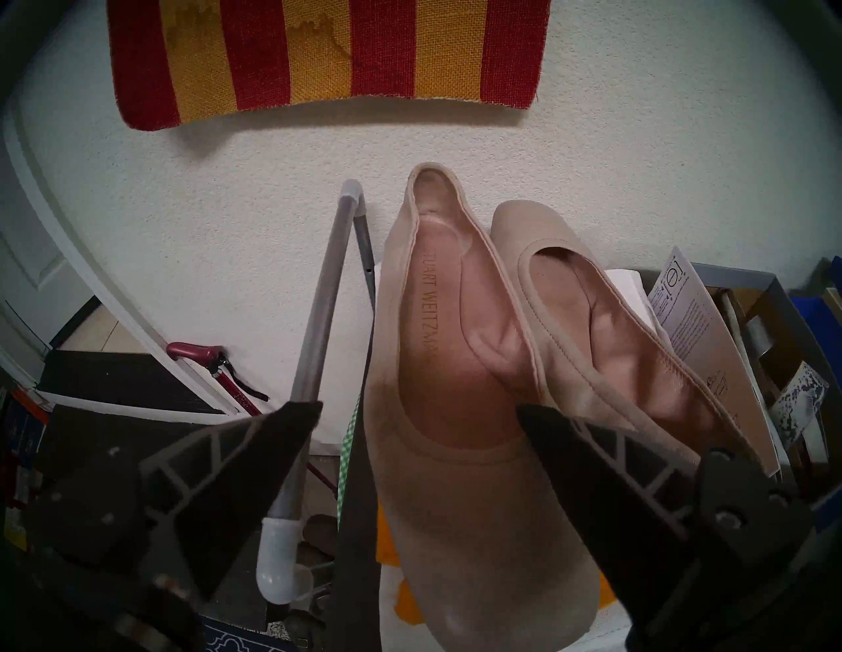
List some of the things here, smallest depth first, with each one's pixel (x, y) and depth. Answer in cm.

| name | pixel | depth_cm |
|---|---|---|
| orange plastic item | [406, 608] | 11.6 |
| orange plastic item | [386, 554] | 12.8 |
| beige ballet flat shoe | [375, 409] | 13.8 |
| beige ballet flat shoe | [602, 365] | 18.8 |
| red striped fabric | [254, 31] | 19.3 |
| red striped fabric | [515, 32] | 19.8 |
| red striped fabric | [383, 41] | 20.8 |
| grey metal pipe rack | [351, 209] | 23.7 |
| red handled cane | [214, 359] | 52.2 |

